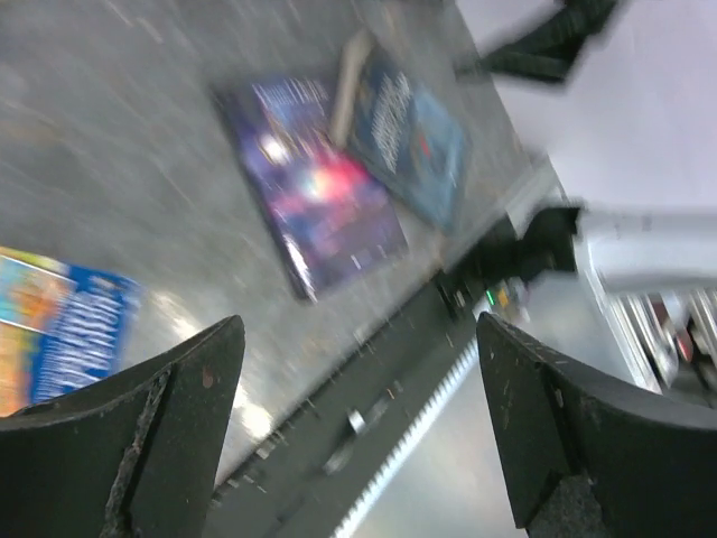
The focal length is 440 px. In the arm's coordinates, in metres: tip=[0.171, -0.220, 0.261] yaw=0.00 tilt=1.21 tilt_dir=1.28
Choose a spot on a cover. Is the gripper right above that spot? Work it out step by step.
Cover: pixel (332, 219)
Spot straight below the gripper: (165, 354)
Offset right in the image ≈ 0.143 m
Offset up in the image ≈ 0.140 m
Image right, in the arm's axes = (cos(yaw), sin(yaw)) = (cos(0.00), sin(0.00)) = (1.000, 0.000)
Image up, in the arm's axes = (-sin(yaw), cos(yaw)) = (0.000, 1.000)
Move = offset right * image right + offset up * image up = 0.143 * (1.000, 0.000) + 0.140 * (0.000, 1.000) = (0.143, 0.140) m
New position = tip + move = (0.171, -0.220) + (0.143, 0.140) = (0.314, -0.080) m
Length of the move = sqrt(0.143^2 + 0.140^2) = 0.200 m
Lined up (within 0.02 m)? 0.200 >= 0.02, so no
